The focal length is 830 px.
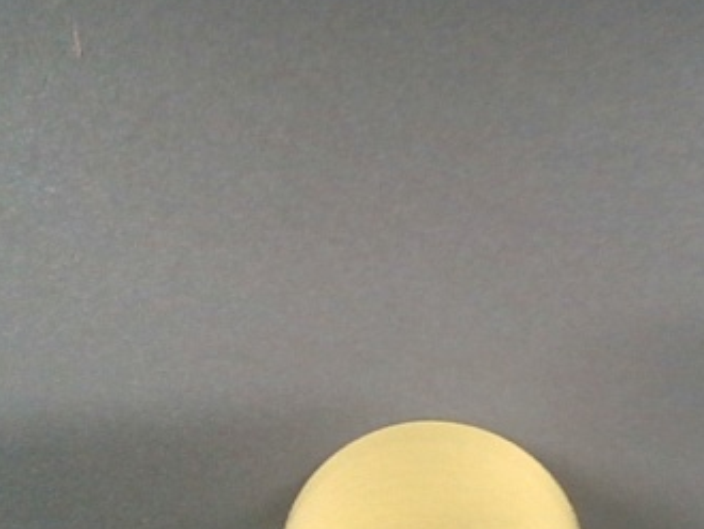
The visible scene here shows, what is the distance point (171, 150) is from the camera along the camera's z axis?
0.203 metres

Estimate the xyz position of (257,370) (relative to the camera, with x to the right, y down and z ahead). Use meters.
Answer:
(-0.023, 0.026, 0.201)

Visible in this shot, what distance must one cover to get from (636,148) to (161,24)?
0.115 metres

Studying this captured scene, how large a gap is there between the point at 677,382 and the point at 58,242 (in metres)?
0.153

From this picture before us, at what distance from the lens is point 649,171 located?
0.637 feet

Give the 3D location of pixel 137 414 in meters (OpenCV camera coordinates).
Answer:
(-0.052, 0.037, 0.203)

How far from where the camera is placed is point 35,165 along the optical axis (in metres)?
0.205

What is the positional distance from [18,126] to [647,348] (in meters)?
0.159

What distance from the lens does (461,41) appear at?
0.198m

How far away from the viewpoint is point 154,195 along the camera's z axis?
203 mm

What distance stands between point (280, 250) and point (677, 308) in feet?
0.317

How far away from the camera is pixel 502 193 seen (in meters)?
0.197

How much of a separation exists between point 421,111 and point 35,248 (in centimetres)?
9.7

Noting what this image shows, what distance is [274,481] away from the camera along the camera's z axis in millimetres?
201

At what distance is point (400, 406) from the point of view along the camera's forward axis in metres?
0.199

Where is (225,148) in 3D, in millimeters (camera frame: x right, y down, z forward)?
(-29, -27, 202)

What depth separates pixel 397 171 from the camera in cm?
19.9

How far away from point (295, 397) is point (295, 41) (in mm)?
84
